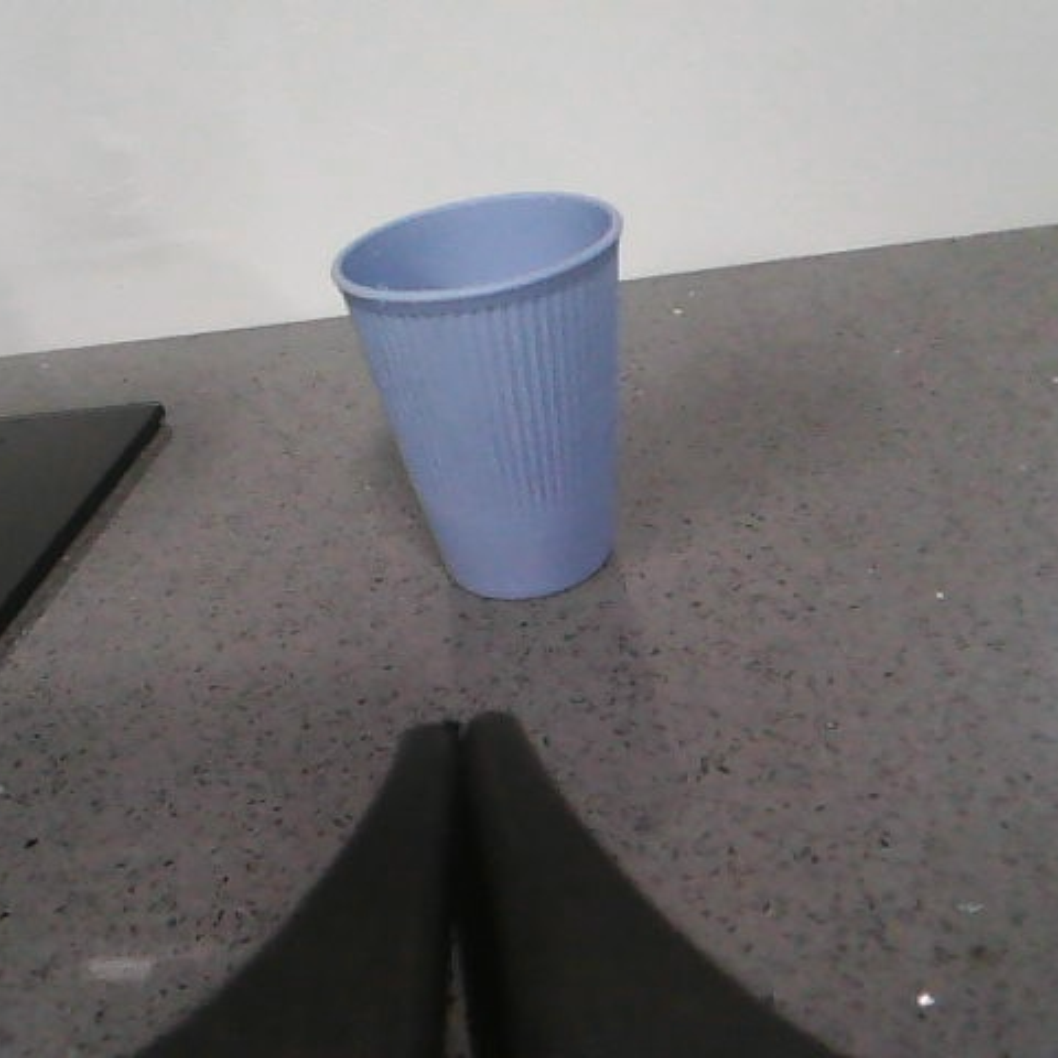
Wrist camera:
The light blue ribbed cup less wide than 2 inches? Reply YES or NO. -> NO.
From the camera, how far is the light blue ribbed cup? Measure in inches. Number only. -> 11.2
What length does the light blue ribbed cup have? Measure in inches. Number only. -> 4.8
